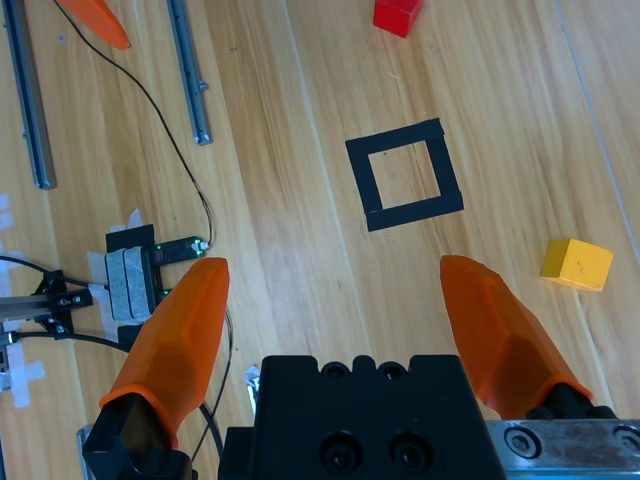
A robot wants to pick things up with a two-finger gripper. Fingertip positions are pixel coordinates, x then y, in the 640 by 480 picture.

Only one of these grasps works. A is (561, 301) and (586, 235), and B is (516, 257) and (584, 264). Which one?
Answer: A

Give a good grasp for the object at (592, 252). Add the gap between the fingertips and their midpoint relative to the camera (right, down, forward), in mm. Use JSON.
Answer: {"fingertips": [[523, 271], [612, 263]], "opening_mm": 88, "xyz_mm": [246, 19, 386]}

